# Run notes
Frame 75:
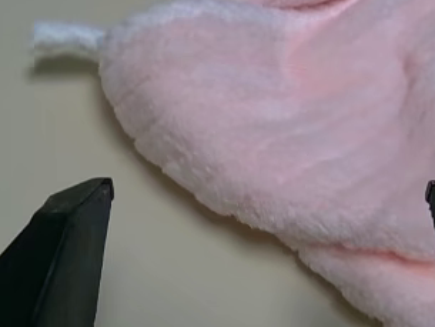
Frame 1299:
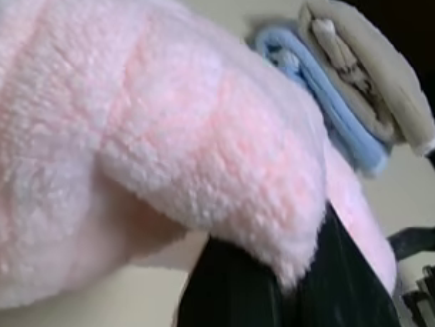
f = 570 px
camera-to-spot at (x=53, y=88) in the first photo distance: 23.2 centimetres
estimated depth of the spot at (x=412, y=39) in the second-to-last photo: 24.9 centimetres
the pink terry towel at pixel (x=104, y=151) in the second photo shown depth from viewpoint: 8.5 centimetres
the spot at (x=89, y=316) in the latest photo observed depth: 23.9 centimetres
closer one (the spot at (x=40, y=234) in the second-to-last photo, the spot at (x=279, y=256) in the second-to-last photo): The spot at (x=40, y=234) in the second-to-last photo
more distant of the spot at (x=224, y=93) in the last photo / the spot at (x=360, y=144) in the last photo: The spot at (x=360, y=144) in the last photo
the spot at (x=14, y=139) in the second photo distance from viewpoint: 8.4 centimetres
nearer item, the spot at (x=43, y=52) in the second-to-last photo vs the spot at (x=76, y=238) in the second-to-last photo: The spot at (x=76, y=238) in the second-to-last photo
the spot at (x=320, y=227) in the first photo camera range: 18.4 centimetres
